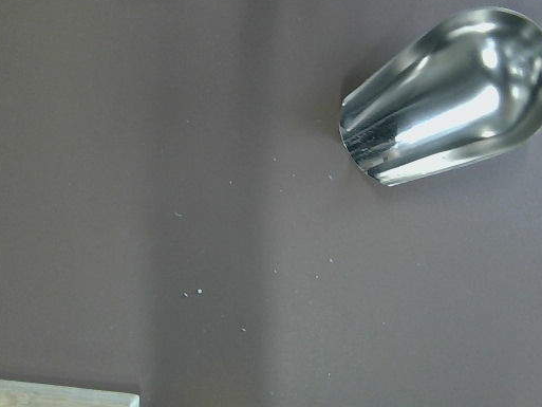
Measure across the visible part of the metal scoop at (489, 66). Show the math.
Physical span ~ 9.6 cm
Opposite edges: (455, 15), (534, 133)
Span in pixels = sqrt((534 - 455)**2 + (133 - 15)**2) = 142 px
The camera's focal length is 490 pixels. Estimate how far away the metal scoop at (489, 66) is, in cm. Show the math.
Distance from the camera = focal length * physical span / span in pixels = 490 * 9.6 / 142 = 33.1 cm
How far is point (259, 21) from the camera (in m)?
0.364
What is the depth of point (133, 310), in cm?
37.5
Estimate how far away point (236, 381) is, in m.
0.373
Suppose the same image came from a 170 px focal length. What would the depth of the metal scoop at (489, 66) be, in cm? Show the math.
Distance from the camera = focal length * physical span / span in pixels = 170 * 9.6 / 142 = 11.5 cm
